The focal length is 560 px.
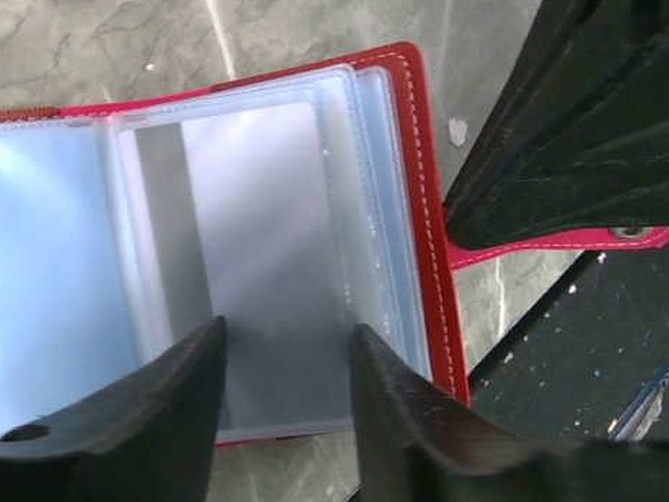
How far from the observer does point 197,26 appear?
0.169 meters

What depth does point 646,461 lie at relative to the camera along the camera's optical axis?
0.034m

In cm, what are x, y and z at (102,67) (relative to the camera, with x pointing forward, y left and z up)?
(15.7, 6.6, 5.2)

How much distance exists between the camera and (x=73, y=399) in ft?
0.463

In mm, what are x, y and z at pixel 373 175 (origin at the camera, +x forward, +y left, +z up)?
(146, -10, 19)

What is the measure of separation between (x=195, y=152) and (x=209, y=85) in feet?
0.113

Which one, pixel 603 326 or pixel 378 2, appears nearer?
pixel 378 2

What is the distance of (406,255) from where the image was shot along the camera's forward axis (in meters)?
0.145

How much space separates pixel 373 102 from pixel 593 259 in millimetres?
136

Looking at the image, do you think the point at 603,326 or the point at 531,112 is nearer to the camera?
the point at 531,112

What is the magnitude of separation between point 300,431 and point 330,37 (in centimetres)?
12.5

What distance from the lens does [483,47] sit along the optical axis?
0.213 m

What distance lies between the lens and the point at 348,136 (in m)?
0.144

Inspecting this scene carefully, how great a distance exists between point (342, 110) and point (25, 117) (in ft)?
0.275

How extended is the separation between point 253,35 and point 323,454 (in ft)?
0.446

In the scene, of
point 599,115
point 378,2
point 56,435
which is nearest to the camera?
point 56,435

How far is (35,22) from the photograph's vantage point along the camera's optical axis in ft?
0.492

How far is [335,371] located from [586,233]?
81 mm

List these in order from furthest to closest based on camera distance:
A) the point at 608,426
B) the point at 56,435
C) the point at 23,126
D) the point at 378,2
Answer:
the point at 608,426 > the point at 378,2 > the point at 23,126 > the point at 56,435

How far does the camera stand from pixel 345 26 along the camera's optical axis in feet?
0.621

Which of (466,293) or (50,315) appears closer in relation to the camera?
(50,315)

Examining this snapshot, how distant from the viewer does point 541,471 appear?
3.3 centimetres

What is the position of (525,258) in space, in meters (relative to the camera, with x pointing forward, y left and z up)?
(0.219, -0.073, -0.003)
